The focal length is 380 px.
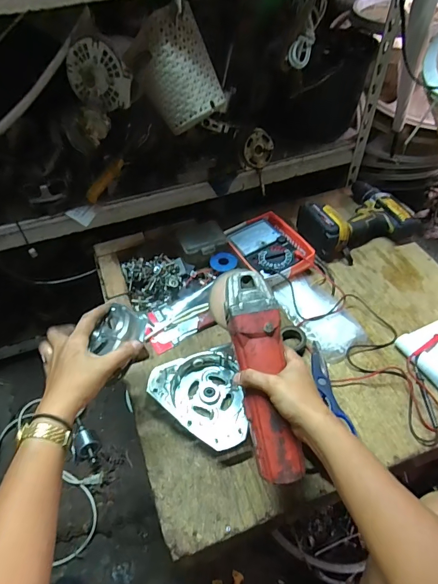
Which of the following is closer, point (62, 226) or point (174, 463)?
point (174, 463)

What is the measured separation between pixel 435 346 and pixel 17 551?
0.63 metres

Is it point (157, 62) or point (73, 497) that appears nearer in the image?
point (157, 62)

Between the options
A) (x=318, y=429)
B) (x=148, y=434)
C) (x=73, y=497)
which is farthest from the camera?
(x=73, y=497)

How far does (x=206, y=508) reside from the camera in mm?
504

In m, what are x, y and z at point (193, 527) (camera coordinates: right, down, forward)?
(-0.033, 0.306, 0.490)

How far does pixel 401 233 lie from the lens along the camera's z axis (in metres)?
0.83

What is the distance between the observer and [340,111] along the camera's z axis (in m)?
0.90

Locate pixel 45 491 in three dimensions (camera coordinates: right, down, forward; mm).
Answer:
(-166, 191, 361)

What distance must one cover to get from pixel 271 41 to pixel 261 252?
54.6 centimetres

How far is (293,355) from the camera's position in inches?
19.13

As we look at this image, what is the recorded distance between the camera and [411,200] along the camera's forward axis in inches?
42.52

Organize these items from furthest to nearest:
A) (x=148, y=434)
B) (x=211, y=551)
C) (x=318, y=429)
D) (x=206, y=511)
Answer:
(x=211, y=551) → (x=148, y=434) → (x=206, y=511) → (x=318, y=429)

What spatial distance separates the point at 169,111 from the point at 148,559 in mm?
818

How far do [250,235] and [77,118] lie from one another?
0.40m

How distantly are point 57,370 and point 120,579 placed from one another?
0.54 meters

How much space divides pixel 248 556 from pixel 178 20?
2.978ft

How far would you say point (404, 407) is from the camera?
0.59 m

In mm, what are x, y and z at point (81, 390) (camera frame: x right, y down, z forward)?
(-153, 110, 420)

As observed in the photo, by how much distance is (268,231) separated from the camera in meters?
0.81

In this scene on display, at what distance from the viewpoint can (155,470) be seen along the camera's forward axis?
54.0 cm

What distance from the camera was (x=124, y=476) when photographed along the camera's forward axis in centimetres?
83.1
